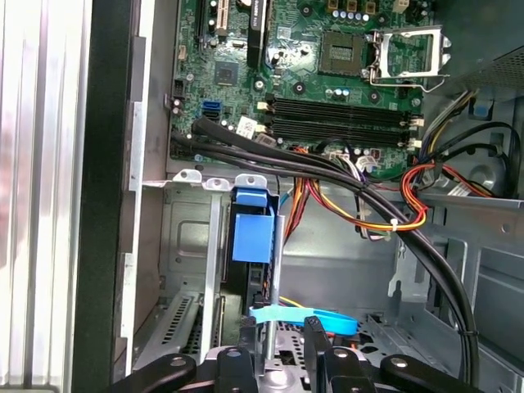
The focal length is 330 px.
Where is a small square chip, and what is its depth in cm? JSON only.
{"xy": [226, 71], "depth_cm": 30.9}
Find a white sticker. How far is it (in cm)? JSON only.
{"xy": [246, 127], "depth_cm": 24.6}
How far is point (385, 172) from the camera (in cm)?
32.5
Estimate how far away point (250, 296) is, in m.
0.184
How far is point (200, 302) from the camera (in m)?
0.309
